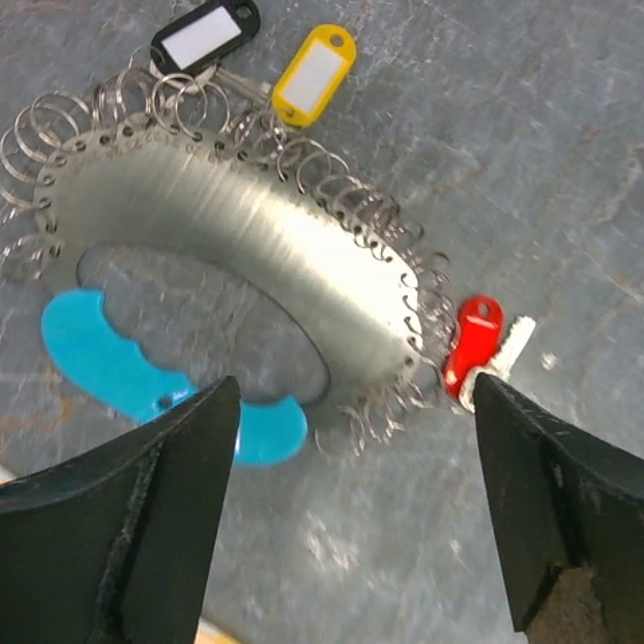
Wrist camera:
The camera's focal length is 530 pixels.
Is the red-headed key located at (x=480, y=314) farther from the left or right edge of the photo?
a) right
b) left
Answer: b)
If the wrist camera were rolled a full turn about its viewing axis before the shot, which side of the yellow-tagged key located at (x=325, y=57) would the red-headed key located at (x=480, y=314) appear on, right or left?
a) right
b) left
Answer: a)
